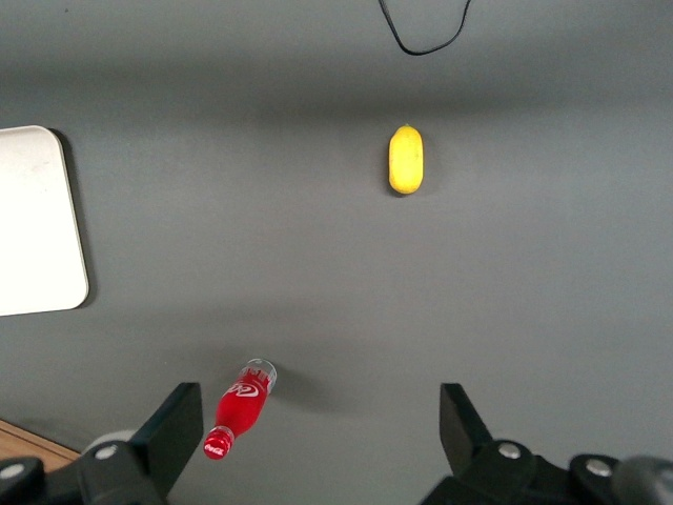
Is distance camera to point column 159, row 113 smaller than 100 cm?
Yes

For this image, is point column 430, row 321 less than 40 cm away from the camera?
No

how far away is point column 392, row 391 from the camera in this shot
Answer in cm. Number only.
60.8

What is the depth value of point column 269, row 234 (cm)? Number only.
57.8

Where along the depth axis is point column 579, row 275, counting from the camera (cm)? Number only.
57.6

Along the viewing direction, how far away is point column 283, row 185 (cm)? Number only.
56.7

I need the actual distance from point column 159, row 113 to point column 579, row 275, not the on-screen one. Answer in cm. Number only.
61.0

Length of the straight line joining point column 269, row 234 and point column 430, row 321 (cm)? Number only.
25.7

